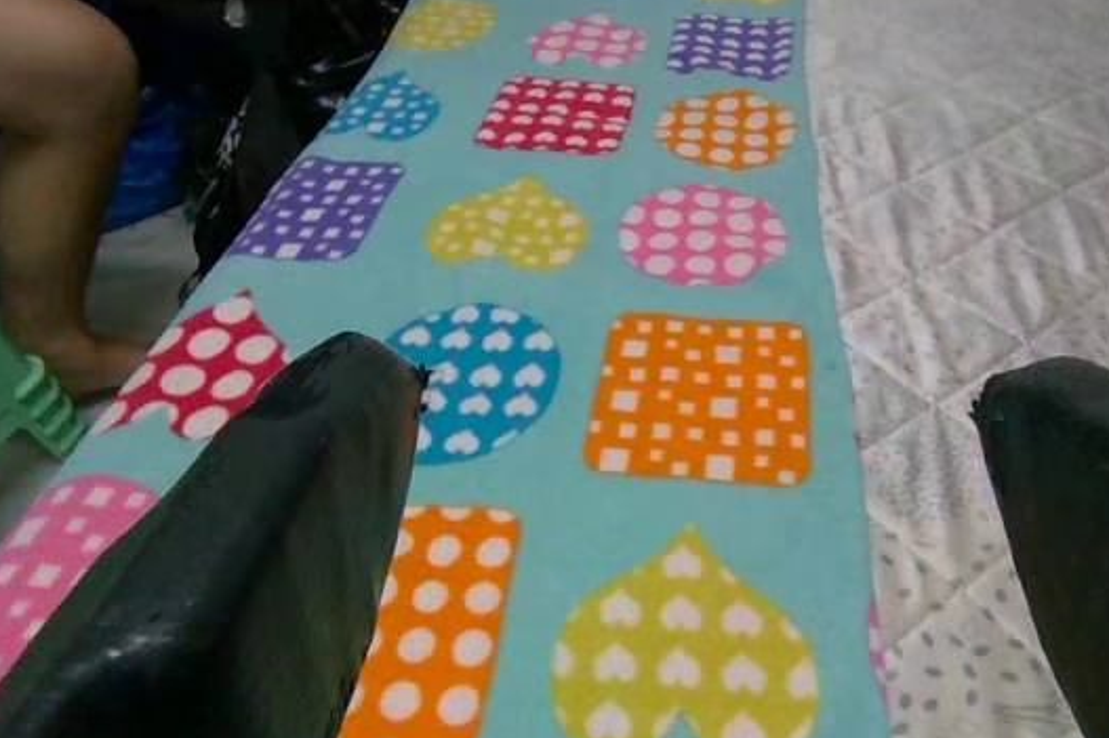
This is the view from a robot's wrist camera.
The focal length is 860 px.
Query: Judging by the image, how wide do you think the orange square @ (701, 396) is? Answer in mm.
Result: Approx. 135 mm
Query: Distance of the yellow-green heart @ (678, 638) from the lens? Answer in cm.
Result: Approx. 43.3 cm
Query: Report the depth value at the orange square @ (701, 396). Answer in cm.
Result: Approx. 55.4 cm
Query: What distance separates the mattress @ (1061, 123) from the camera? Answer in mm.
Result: Approx. 819 mm
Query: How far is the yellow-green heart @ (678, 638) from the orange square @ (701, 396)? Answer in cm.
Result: Approx. 16.8 cm
